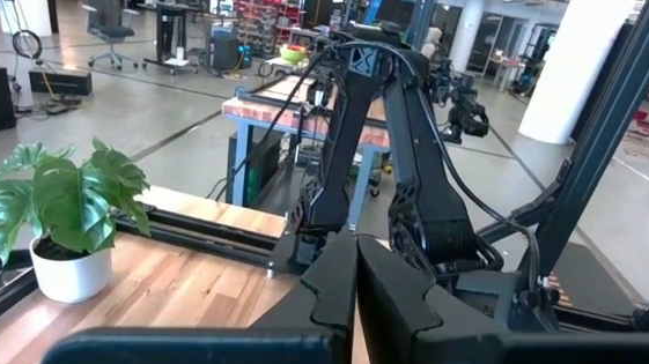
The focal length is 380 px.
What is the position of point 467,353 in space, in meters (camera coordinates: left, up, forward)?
(-0.017, -0.020, 0.043)

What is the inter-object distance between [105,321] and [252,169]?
151.7 cm

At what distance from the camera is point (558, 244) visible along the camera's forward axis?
560mm

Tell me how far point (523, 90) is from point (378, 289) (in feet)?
19.680

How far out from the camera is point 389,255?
89 millimetres

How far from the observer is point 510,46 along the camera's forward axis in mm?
5030

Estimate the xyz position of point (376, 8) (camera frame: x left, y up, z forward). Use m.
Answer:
(-0.361, 1.206, 2.631)

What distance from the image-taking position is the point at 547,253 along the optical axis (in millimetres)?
570

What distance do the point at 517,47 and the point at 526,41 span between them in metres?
0.129

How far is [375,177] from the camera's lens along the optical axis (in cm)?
301.3

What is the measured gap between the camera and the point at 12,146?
2.893m

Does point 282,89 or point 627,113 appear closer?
point 627,113

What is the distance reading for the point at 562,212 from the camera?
543mm

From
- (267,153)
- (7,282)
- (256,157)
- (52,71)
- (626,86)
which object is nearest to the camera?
(626,86)

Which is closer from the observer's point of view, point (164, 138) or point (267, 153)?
point (267, 153)

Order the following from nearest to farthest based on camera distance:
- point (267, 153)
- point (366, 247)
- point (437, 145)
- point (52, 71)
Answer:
point (366, 247) → point (437, 145) → point (267, 153) → point (52, 71)

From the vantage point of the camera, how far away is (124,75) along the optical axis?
5162 mm

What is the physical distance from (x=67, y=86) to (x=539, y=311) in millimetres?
4945

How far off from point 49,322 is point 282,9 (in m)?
5.404

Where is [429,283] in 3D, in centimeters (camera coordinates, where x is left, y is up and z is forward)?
(-2.1, -2.0, 7.4)

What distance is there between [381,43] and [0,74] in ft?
12.503

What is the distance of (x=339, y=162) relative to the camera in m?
0.555

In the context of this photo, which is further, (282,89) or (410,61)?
(282,89)
